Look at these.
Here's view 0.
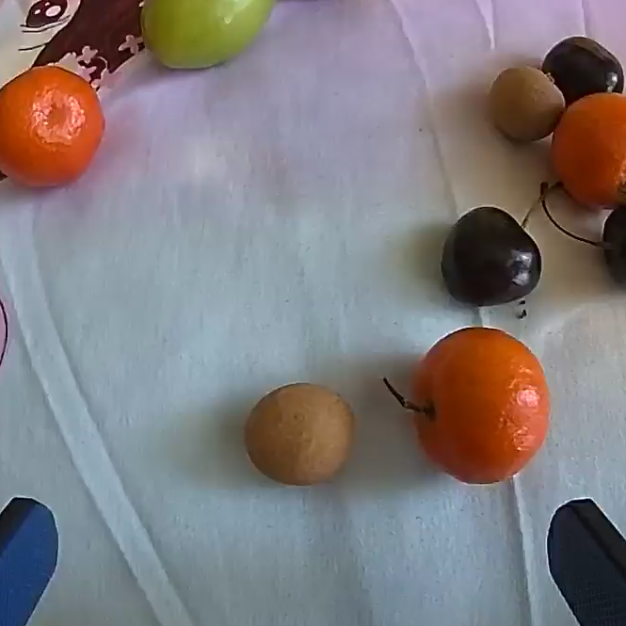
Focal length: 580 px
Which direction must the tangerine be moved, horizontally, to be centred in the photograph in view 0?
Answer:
Right.
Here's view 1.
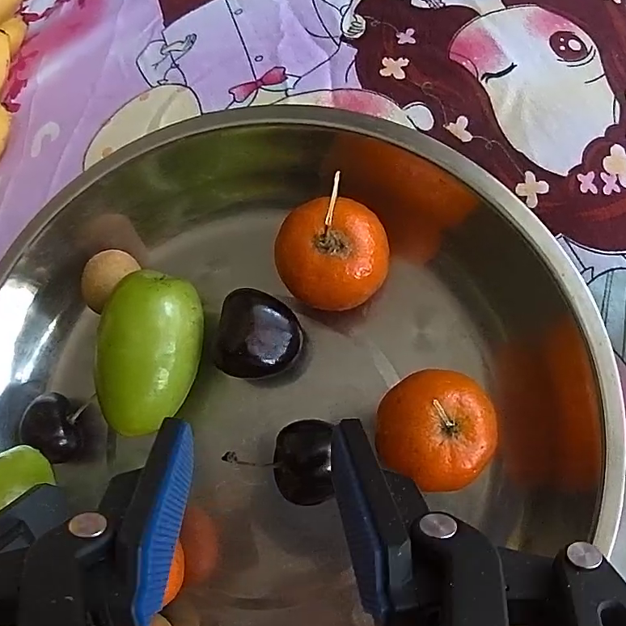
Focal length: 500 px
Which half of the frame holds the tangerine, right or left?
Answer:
Right.
